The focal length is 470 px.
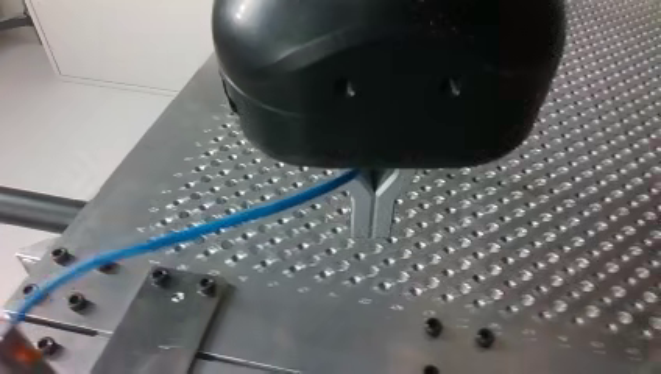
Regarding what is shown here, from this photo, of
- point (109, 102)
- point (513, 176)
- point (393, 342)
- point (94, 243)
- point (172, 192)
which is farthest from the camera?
point (109, 102)

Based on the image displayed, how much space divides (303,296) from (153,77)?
4.987 feet

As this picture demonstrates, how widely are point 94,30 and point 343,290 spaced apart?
1565 millimetres

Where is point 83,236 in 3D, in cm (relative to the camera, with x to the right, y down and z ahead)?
(-17.2, 2.6, 32.6)

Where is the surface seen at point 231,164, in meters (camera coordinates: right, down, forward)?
(-0.084, -0.027, 0.386)

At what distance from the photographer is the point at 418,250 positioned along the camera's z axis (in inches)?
13.00

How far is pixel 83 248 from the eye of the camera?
1.046ft

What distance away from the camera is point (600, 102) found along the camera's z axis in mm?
478

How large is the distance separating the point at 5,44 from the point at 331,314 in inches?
84.30

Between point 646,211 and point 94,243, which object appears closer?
point 94,243

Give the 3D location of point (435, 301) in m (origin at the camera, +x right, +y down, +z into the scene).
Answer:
(0.064, 0.066, 0.301)

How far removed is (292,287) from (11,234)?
1.208 metres

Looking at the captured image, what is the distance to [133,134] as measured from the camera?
149.6 centimetres

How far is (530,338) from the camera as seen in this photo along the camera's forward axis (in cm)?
28.5

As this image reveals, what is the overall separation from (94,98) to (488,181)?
5.210ft

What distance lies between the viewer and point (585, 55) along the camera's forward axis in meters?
0.551

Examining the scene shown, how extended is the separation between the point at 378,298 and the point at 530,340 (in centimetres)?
9.4

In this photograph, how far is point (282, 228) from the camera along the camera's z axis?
13.39 inches

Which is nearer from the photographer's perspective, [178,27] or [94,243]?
[94,243]

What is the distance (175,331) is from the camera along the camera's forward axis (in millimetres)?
273

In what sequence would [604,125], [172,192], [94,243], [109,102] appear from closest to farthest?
[94,243] → [172,192] → [604,125] → [109,102]

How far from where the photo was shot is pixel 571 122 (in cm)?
45.0

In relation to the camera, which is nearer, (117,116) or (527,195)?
(527,195)
